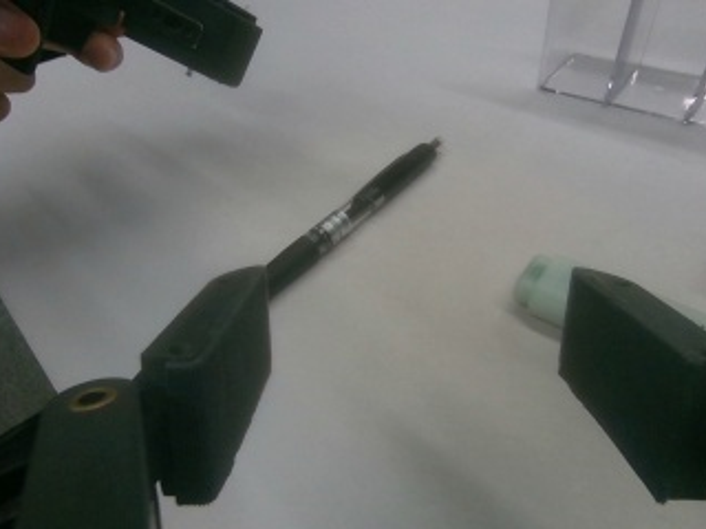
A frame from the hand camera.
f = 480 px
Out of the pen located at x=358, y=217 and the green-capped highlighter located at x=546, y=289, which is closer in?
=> Of the pen located at x=358, y=217 and the green-capped highlighter located at x=546, y=289, the shallower in depth is the green-capped highlighter.
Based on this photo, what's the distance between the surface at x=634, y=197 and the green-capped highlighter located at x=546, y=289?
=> The vector from the surface at x=634, y=197 to the green-capped highlighter located at x=546, y=289 has a length of 8.7 cm.
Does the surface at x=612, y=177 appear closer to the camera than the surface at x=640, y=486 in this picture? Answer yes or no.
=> no
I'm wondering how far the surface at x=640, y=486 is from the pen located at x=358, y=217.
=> The straight-line distance between the pen located at x=358, y=217 and the surface at x=640, y=486 is 14.4 cm.
